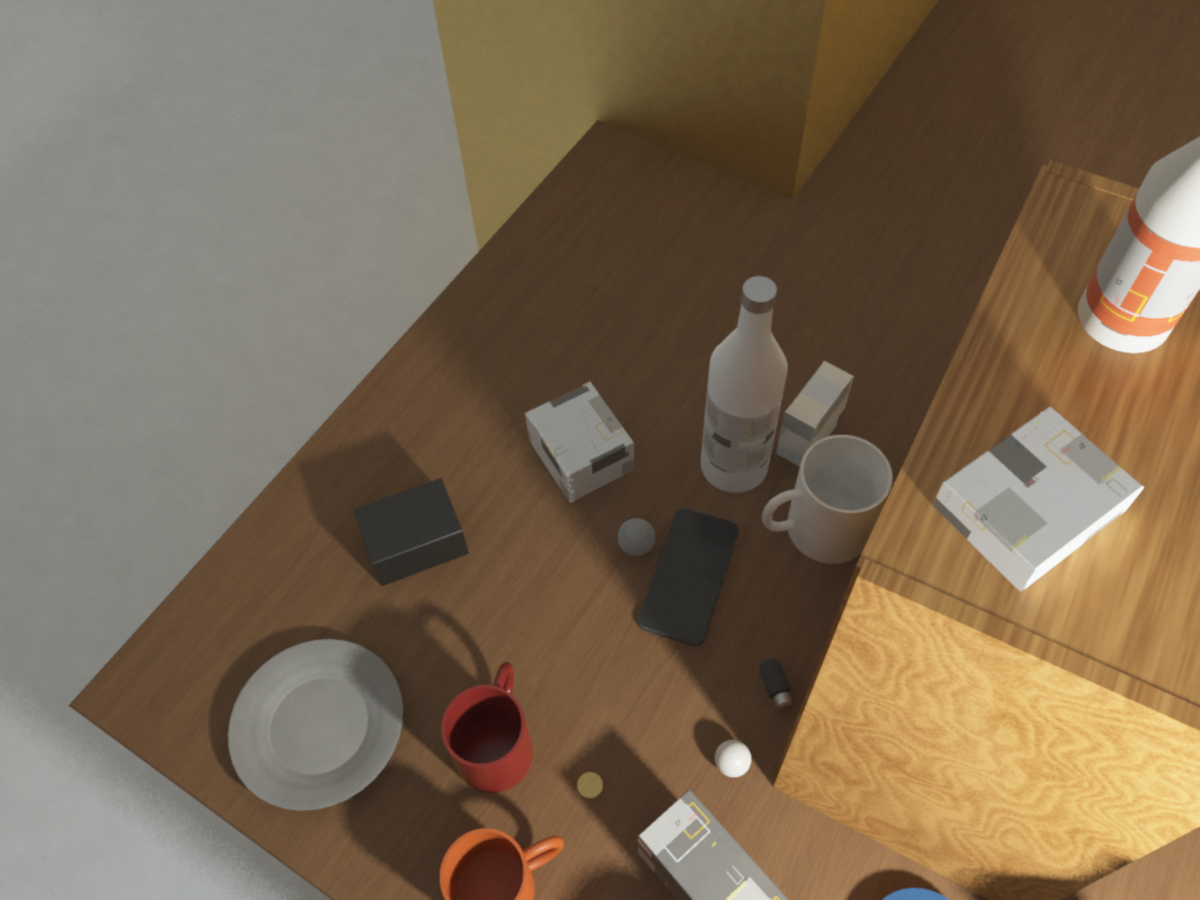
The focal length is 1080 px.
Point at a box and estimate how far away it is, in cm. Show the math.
Pixel: (1035, 497)
Edges: (972, 544), (1097, 447)
Size in pixels = sqrt((1097 - 972)^2 + (544 - 447)^2) = 158 px
Physical size ≈ 9.5 cm
Distance from the camera = focal length * physical size / size in pixels = 1080 * 9.5 / 158 = 64.9 cm
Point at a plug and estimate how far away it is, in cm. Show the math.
Pixel: (776, 683)
Edges: (767, 660), (785, 707)
Size in pixels = sqrt((785 - 767)^2 + (707 - 660)^2) = 50 px
Physical size ≈ 4.8 cm
Distance from the camera = focal length * physical size / size in pixels = 1080 * 4.8 / 50 = 103.7 cm
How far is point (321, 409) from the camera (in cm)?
211.8
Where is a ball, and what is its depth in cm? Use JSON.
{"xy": [732, 758], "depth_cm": 101.6}
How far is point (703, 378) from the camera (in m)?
1.288
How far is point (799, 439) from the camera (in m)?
1.179
